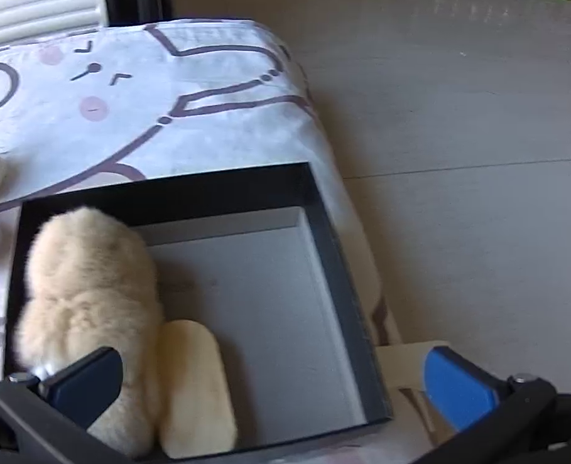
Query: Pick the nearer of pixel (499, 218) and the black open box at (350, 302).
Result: Should be the black open box at (350, 302).
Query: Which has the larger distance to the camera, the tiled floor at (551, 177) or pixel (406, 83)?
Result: Pixel (406, 83) is farther.
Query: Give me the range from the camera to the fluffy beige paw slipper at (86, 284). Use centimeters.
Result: Roughly 23.5 cm.
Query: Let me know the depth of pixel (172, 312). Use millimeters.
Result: I'd say 302 mm.
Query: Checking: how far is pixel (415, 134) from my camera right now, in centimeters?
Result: I'd say 70.3 cm.
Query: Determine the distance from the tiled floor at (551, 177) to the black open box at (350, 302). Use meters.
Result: About 0.587 m apart.
